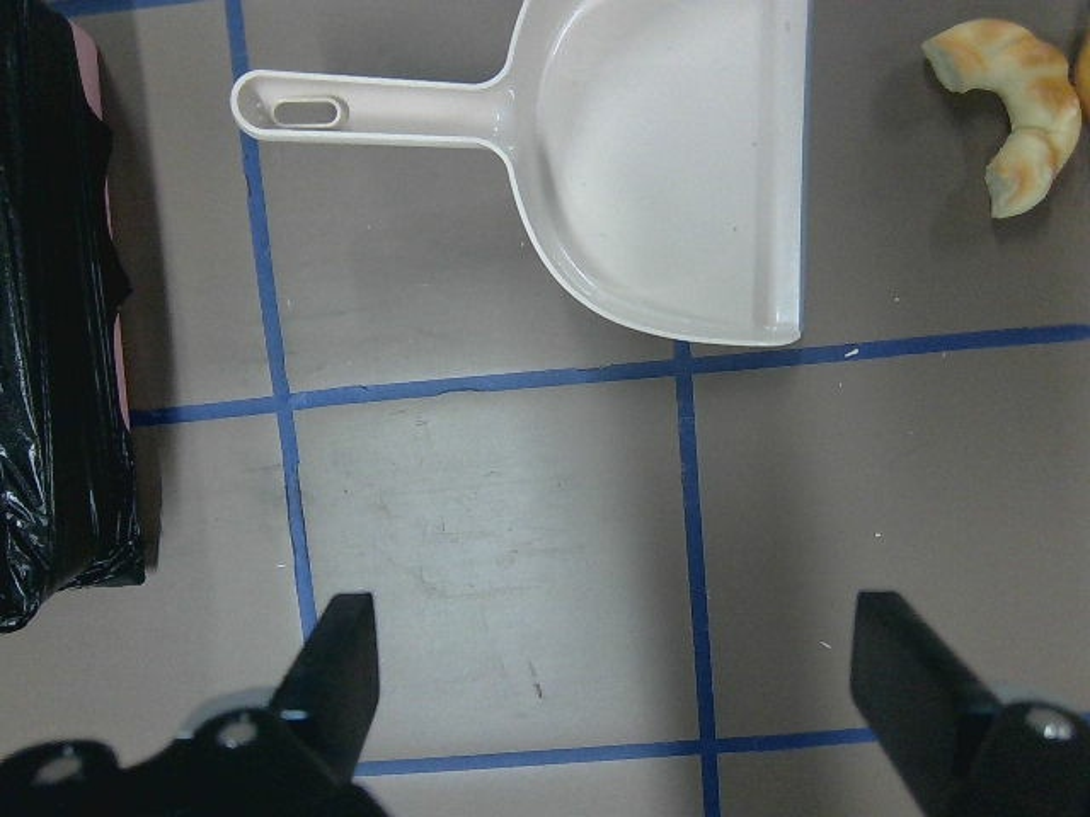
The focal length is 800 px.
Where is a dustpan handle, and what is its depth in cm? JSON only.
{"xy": [281, 106], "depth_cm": 37.2}
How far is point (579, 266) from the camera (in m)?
0.456
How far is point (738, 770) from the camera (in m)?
0.494
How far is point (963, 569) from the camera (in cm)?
47.5
